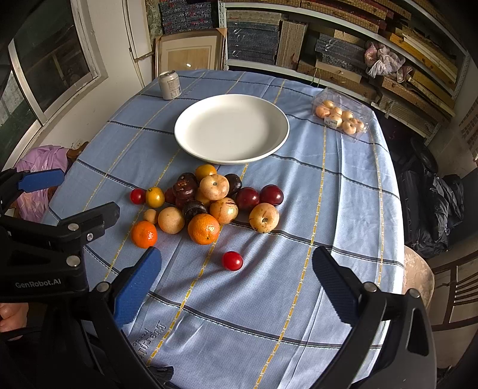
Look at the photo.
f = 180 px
A gripper closing on the small red tomato at pixel [231, 259] needs an opening of about three centimetres.
Width-wise, the orange at pixel [203, 227] comes in at five centimetres.
The direct distance between the orange at pixel [203, 227] and the drink can at pixel [170, 85] works out to forty-six centimetres.
